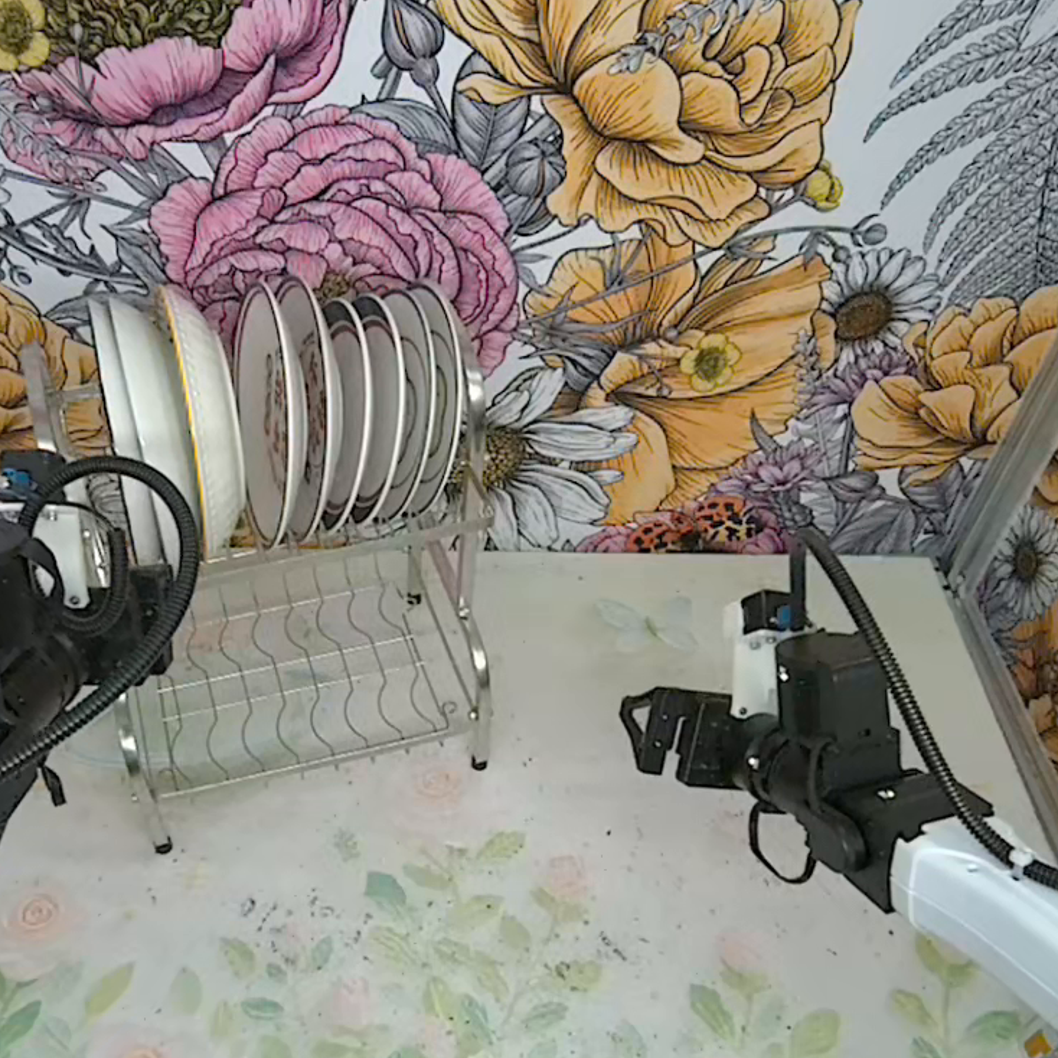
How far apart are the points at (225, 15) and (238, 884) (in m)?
0.713
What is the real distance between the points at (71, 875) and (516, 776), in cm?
42.6
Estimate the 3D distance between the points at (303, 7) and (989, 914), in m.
0.790
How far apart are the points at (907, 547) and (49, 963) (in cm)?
104.0
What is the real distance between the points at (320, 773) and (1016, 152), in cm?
80.2
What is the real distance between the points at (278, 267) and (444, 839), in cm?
54.9
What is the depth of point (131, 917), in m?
0.969
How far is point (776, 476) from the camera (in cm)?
120.2
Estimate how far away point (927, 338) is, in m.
1.067
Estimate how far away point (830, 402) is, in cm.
112.7
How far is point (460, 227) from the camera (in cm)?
97.7
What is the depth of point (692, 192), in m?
0.955
